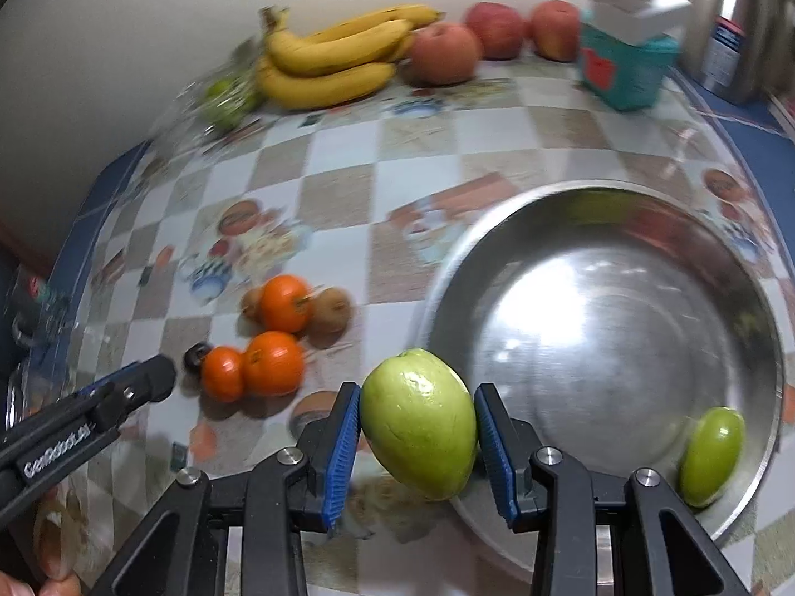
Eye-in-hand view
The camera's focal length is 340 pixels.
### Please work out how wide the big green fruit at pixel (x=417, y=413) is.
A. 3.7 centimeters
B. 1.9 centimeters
A

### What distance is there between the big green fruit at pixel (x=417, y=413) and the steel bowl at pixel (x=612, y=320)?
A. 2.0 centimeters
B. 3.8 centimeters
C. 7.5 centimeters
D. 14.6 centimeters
D

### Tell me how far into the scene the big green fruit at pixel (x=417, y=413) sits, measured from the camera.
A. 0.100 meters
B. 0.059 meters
A

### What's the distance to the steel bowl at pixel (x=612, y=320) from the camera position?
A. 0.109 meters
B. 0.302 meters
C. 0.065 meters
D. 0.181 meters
D

